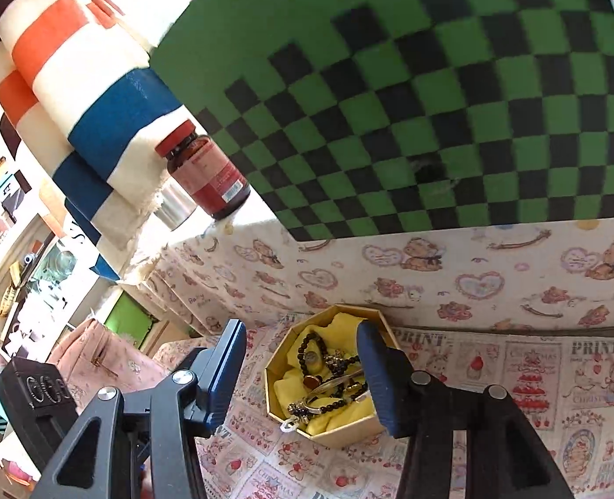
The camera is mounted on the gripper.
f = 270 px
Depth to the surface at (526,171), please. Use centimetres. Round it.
approximately 7 cm

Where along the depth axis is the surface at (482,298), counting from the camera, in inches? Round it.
approximately 6 in

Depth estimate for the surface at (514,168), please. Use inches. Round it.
approximately 3 in

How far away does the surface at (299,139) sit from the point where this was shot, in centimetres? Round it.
approximately 10 cm

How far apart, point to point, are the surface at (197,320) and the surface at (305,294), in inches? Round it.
approximately 15 in

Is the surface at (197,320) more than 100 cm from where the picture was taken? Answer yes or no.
no

